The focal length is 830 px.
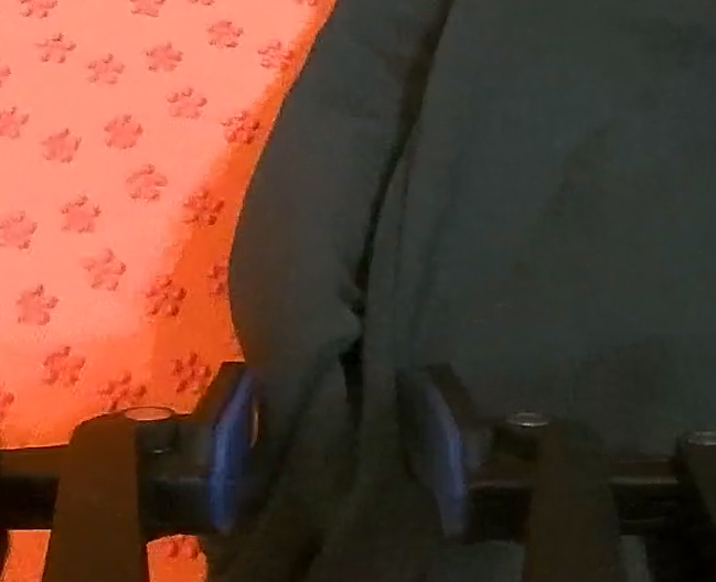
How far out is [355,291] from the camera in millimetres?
194

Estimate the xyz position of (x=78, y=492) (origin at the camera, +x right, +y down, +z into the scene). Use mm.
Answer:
(-30, 22, 84)

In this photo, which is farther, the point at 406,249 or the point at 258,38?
the point at 258,38

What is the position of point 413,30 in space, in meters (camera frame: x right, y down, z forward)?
(0.017, -0.078, 0.241)

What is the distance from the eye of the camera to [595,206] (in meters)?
0.230

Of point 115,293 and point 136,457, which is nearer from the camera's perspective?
point 136,457

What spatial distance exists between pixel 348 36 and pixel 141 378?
0.115 meters

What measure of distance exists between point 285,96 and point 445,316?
0.259 ft

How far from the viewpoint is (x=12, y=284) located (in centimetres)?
20.9

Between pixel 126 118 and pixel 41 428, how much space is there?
94 mm

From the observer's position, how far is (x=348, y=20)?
24.1 centimetres

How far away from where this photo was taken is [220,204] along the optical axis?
0.764 ft

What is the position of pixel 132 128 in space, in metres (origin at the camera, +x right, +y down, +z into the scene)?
(-0.066, -0.047, 0.233)

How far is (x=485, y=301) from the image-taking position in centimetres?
20.5

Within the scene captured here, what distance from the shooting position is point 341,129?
21.8cm

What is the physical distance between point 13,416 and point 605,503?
163 millimetres

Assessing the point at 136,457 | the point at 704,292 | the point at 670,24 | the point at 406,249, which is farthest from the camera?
the point at 670,24

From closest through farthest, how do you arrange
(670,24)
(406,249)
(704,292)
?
(406,249)
(704,292)
(670,24)

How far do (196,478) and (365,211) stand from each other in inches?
4.71

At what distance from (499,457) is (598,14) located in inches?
7.98

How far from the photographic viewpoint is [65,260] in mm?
215

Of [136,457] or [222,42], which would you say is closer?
[136,457]

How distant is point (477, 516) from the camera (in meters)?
0.098
